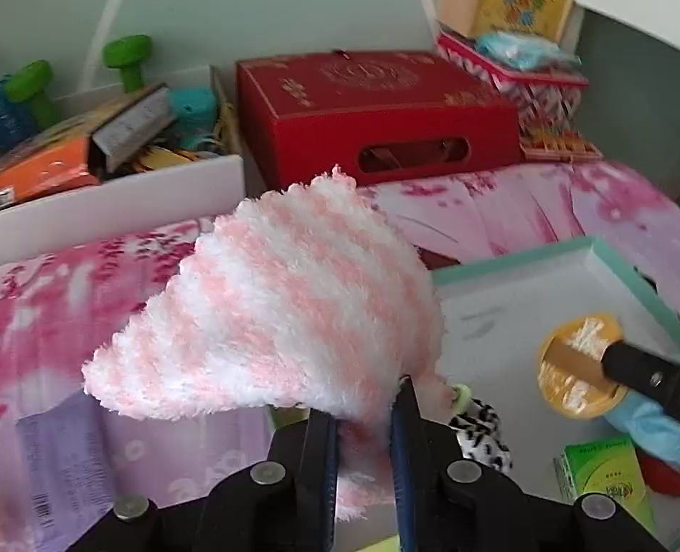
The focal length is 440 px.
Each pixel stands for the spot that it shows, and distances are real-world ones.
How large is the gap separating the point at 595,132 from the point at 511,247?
0.885 meters

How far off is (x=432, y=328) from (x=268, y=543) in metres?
0.083

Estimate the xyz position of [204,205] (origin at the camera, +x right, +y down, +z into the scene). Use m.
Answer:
(-0.127, -0.066, 0.394)

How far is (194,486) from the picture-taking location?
0.691 feet

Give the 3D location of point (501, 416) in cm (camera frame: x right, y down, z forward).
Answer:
(9.8, 8.5, 24.5)

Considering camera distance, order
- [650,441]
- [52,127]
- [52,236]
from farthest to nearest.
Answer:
[52,127], [52,236], [650,441]

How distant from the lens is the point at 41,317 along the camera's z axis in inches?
11.11

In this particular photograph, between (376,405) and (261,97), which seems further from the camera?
(261,97)

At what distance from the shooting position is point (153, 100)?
1.415 ft

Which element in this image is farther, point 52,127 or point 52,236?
point 52,127

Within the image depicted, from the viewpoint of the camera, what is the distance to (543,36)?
0.627m

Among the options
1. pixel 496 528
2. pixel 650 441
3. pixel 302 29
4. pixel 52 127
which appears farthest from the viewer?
pixel 302 29

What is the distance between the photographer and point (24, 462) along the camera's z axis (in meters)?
0.201

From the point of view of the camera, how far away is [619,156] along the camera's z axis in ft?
3.529

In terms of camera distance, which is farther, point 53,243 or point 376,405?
point 53,243

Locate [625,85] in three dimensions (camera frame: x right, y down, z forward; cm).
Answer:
(75.0, -50.7, 90.6)

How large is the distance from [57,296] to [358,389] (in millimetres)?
302

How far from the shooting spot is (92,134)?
332 millimetres

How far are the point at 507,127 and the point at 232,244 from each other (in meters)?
0.516

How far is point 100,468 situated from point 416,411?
188mm

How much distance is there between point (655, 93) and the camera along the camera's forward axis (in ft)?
3.150

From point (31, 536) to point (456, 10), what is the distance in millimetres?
801

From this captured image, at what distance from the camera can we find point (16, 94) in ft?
1.425
